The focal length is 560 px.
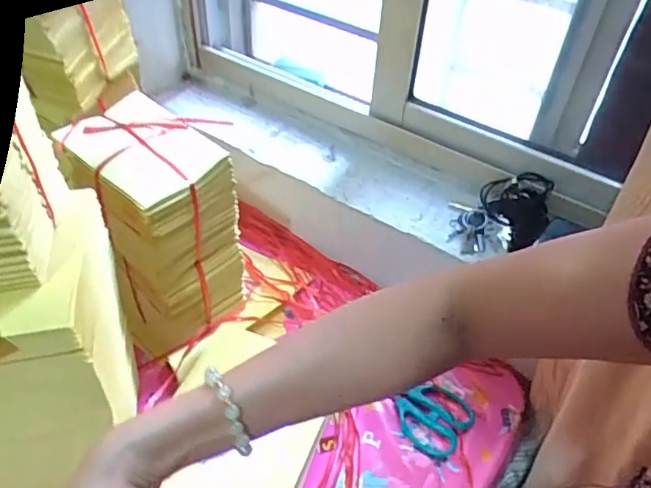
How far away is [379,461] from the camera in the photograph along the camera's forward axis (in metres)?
0.641

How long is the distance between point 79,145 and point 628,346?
563 millimetres

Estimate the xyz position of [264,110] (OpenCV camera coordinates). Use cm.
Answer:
(-10.0, -22.1, 92.9)

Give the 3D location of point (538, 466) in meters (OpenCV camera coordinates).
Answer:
(0.238, 0.249, 0.628)

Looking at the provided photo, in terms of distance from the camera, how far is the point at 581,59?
1.877 feet

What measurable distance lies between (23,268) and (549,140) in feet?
1.871

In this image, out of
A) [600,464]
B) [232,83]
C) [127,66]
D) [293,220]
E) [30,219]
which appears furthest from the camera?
[232,83]

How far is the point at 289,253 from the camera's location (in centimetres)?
86.4

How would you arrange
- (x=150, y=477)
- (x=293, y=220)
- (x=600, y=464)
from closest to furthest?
(x=150, y=477), (x=600, y=464), (x=293, y=220)

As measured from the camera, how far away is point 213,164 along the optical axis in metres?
0.611

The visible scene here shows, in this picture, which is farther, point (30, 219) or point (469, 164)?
point (469, 164)

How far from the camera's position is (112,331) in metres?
0.560

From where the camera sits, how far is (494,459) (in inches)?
25.39

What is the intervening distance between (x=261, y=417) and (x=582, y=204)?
49.5 centimetres

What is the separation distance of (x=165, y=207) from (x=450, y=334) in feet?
1.133

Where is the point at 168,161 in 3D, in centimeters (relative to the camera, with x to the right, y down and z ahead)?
(-17.0, -9.0, 61.0)

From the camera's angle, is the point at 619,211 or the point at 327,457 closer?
the point at 619,211

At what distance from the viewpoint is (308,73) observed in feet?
3.407

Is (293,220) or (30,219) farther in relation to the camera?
(293,220)

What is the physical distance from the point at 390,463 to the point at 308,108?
52.6cm

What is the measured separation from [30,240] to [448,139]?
533 millimetres

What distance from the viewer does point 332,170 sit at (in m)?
0.814

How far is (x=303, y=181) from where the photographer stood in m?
0.807
